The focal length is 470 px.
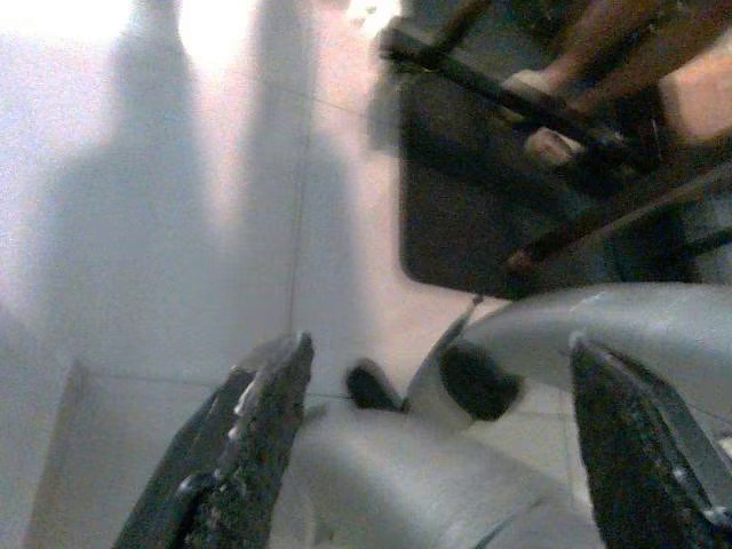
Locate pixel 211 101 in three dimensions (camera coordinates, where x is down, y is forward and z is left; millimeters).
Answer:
(-271, 733, 256)

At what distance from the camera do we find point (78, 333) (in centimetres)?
55.9

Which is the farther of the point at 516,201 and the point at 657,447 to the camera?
the point at 516,201

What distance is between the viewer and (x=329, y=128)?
80.8 cm

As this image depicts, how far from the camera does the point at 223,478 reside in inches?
2.57

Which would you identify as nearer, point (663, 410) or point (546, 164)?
point (663, 410)

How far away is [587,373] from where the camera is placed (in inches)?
3.91

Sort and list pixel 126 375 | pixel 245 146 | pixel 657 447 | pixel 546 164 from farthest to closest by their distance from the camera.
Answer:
pixel 546 164 > pixel 245 146 > pixel 126 375 > pixel 657 447

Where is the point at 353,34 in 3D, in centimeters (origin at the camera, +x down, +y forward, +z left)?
(-45.2, 88.1, 3.5)

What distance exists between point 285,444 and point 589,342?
7.0 cm

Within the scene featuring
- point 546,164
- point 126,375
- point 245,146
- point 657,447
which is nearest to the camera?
point 657,447

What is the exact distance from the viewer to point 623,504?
0.267 ft

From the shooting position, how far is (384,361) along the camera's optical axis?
715 mm

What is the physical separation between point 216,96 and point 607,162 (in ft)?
2.623

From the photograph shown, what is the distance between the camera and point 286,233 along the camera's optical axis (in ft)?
2.377

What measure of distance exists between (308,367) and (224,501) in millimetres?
44

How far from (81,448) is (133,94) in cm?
49.4

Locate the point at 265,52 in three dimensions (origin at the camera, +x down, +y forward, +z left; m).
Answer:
(-0.380, 0.798, 0.184)

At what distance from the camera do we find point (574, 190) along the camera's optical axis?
97.9cm

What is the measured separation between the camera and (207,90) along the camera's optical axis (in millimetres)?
735

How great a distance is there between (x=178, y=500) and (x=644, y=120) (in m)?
1.185

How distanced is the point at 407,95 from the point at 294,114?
0.236m

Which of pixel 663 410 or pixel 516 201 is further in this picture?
pixel 516 201
